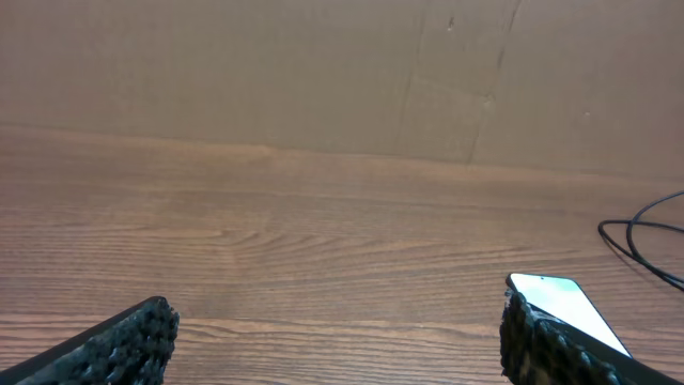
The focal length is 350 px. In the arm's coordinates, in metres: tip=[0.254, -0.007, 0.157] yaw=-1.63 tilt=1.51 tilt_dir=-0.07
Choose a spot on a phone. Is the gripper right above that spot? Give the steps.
Phone: pixel (554, 293)
Going straight down, the gripper lands: below the picture
Offset right in the picture ≈ 0.241 m
Offset up in the picture ≈ 0.192 m
Picture right, in the arm's axes = (cos(yaw), sin(yaw)) = (cos(-1.63), sin(-1.63)) = (-0.059, -0.998)
Picture up, in the arm's axes = (-sin(yaw), cos(yaw)) = (0.998, -0.059)
Move = offset right · picture right + offset up · picture up = 0.241 · (-0.059, -0.998) + 0.192 · (0.998, -0.059) = (0.177, -0.252) m
Goal = tip + move = (0.254, -0.007) + (0.177, -0.252) = (0.431, -0.259) m
Length of the move = √(0.177² + (-0.252)²) = 0.308 m
Lined up (within 0.02 m)? 0.308 ≥ 0.02, so no
